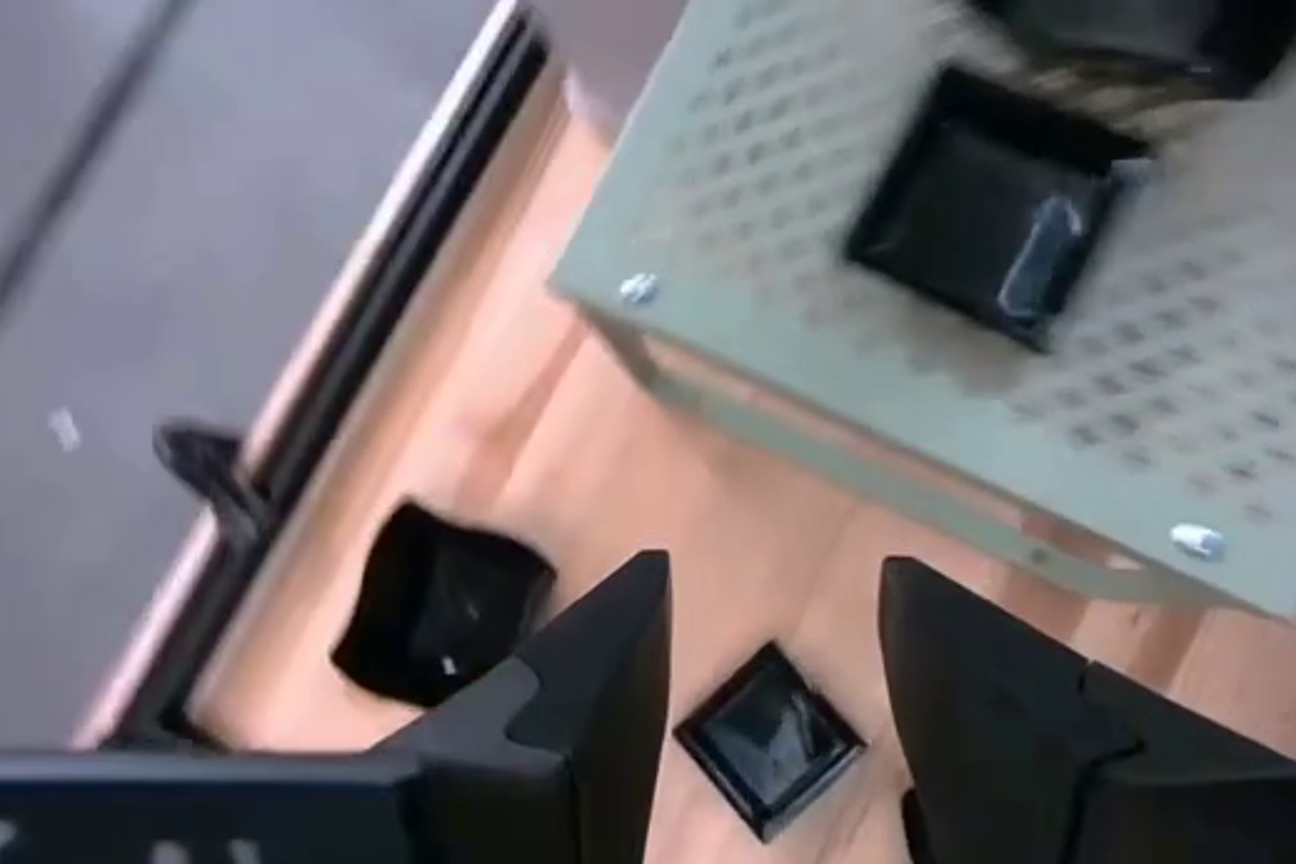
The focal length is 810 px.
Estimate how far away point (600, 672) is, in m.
0.070
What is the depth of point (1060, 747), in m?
0.064
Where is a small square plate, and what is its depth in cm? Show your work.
Pixel: (772, 735)
Endpoints: (718, 690), (818, 796)
Apparent size = sqrt((818 - 718)^2 + (796 - 690)^2) = 146 px
Actual size: about 6.1 cm
Distance from the camera = focal length * actual size / apparent size = 810 * 6.1 / 146 = 33.8 cm
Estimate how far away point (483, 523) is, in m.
0.396
